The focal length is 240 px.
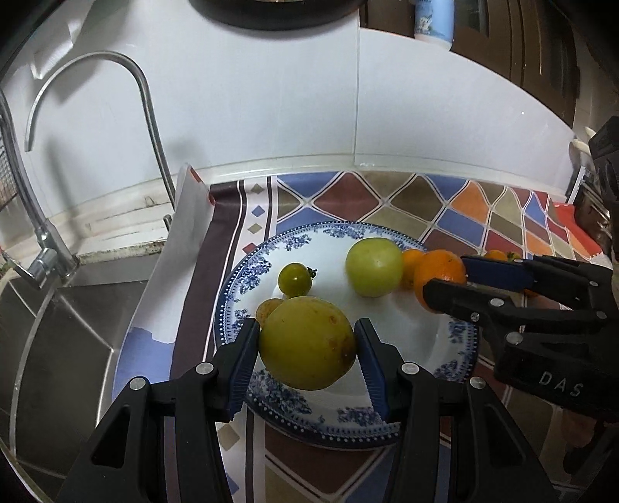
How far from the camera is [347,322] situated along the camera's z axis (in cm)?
11.0

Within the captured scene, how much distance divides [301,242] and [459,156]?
0.313 m

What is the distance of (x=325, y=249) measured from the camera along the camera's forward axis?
0.791ft

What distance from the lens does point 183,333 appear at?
18.4 centimetres

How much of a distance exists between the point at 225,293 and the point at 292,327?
111 mm

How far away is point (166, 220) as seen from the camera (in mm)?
203

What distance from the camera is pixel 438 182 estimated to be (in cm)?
30.7

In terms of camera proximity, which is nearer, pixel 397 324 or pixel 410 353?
pixel 410 353

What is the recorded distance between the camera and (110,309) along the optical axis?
218 millimetres

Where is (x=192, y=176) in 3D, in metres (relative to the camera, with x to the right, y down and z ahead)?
(-0.133, -0.101, 0.241)

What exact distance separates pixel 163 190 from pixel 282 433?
1.111 feet

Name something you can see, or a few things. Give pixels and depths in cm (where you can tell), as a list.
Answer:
- tall faucet (146,100): 14.1 cm
- blue-and-white plate (462,340): 15.4 cm
- steel sink (77,329)
- large yellow-green fruit (307,343): 9.6 cm

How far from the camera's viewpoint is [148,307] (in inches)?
6.89

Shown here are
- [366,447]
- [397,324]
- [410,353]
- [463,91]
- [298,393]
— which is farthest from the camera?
[463,91]

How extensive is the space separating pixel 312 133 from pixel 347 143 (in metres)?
0.050

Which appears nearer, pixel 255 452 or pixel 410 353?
pixel 255 452

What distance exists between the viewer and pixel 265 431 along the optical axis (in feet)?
0.409

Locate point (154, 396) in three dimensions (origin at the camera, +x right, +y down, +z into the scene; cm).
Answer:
(-5.4, 4.8, 6.2)
